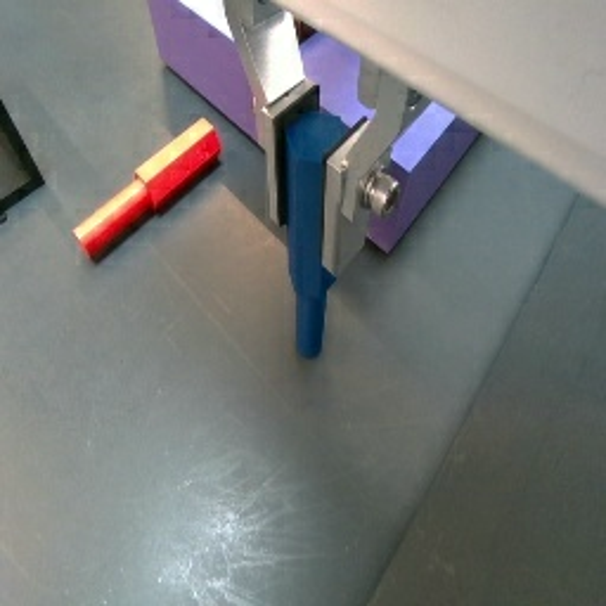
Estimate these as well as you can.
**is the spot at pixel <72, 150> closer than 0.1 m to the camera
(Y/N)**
N

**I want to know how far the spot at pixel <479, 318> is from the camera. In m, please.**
0.214 m

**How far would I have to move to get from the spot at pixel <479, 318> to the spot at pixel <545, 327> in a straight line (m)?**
0.034 m

